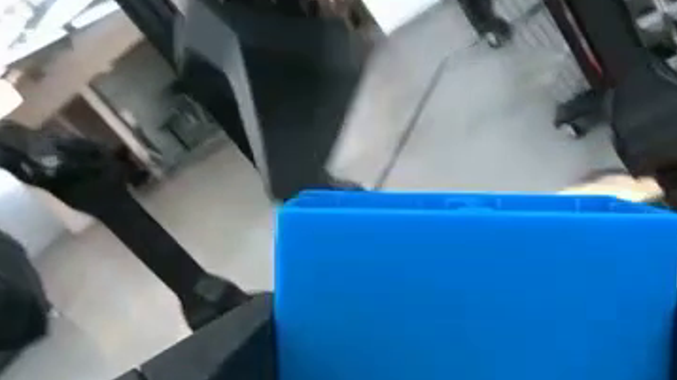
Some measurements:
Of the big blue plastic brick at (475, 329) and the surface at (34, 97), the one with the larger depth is the surface at (34, 97).
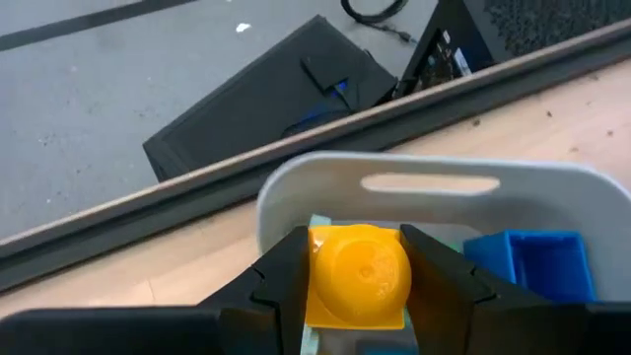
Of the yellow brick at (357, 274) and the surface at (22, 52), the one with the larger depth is the surface at (22, 52).
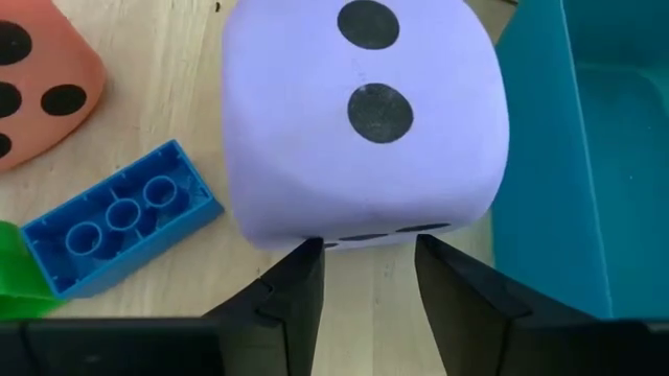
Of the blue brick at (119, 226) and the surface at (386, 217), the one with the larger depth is the blue brick at (119, 226).
